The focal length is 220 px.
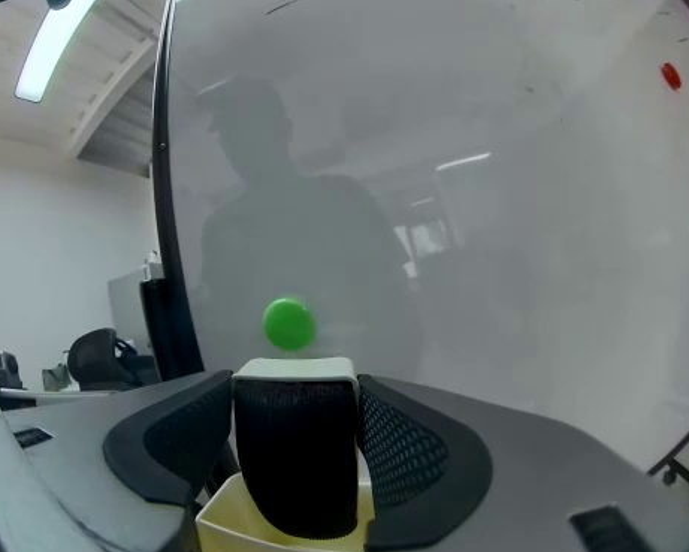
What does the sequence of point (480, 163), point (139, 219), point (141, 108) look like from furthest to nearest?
point (139, 219) > point (141, 108) > point (480, 163)

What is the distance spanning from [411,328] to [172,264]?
0.574 ft

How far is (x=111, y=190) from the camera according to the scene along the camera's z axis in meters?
1.639

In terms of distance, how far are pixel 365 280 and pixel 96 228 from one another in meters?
2.914

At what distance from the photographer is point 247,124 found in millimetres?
136

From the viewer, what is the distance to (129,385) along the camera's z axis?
0.453 metres

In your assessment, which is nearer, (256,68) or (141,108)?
(256,68)

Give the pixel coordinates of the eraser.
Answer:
[293, 477]

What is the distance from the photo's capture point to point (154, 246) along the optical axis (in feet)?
7.110

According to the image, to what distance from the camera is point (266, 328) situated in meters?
0.130

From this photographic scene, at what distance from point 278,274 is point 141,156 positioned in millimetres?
3516

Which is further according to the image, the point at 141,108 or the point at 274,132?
the point at 141,108

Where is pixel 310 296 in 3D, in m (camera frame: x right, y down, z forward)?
(-0.020, 0.013, 0.134)

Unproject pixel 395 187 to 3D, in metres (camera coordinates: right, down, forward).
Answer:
(0.030, -0.050, 0.126)

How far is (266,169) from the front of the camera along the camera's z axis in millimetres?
135

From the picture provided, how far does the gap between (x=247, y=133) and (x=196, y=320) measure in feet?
0.476

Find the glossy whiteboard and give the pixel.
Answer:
(493, 178)

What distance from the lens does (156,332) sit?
128 mm

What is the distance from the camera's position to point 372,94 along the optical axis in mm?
125
